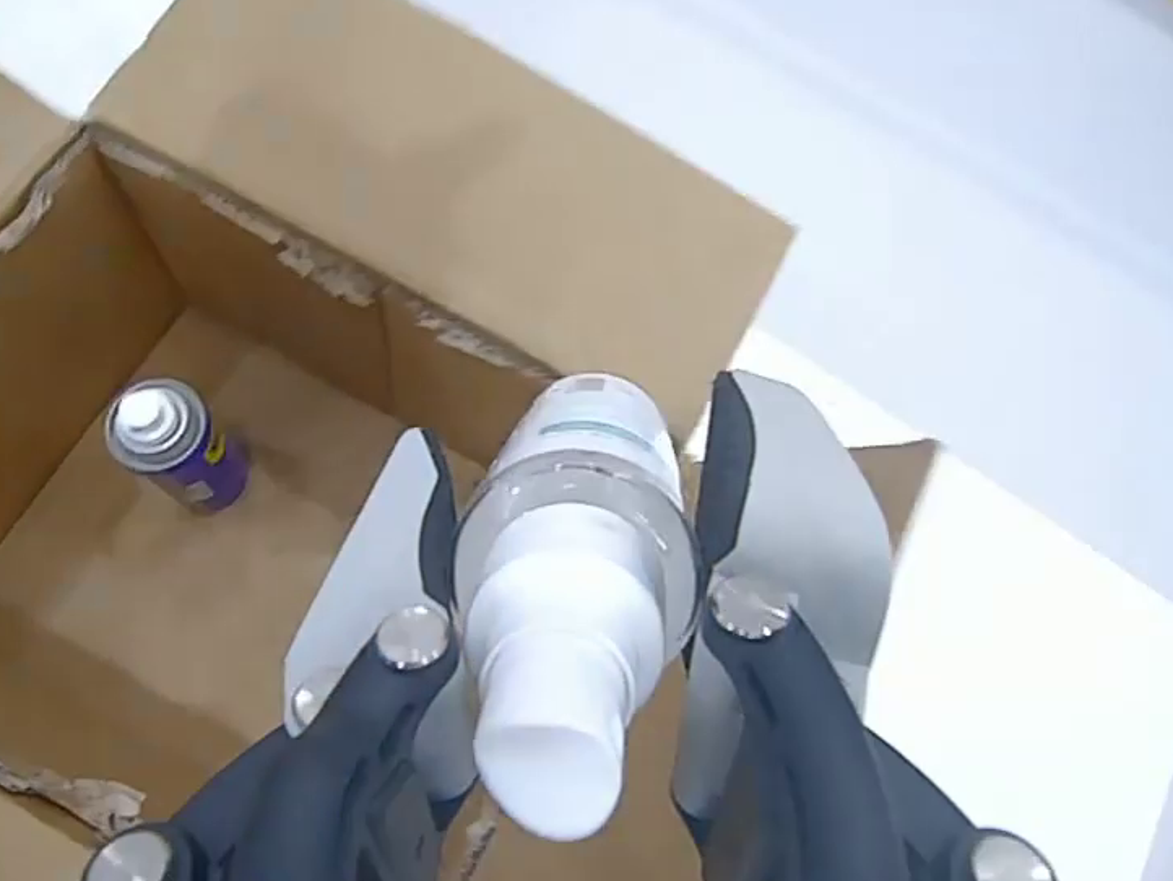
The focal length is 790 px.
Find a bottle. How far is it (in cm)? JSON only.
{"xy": [574, 542], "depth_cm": 10.2}
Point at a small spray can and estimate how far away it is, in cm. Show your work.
Pixel: (163, 434)
Endpoints: (156, 482), (205, 405)
Apparent span = √((205 − 156)² + (482 − 405)²) = 91 px
Physical span ≈ 4.1 cm
Distance = focal length × physical span / apparent span = 790 × 4.1 / 91 = 35.6 cm
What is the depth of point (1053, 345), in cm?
133.6
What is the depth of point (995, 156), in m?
1.47
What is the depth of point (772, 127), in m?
1.38
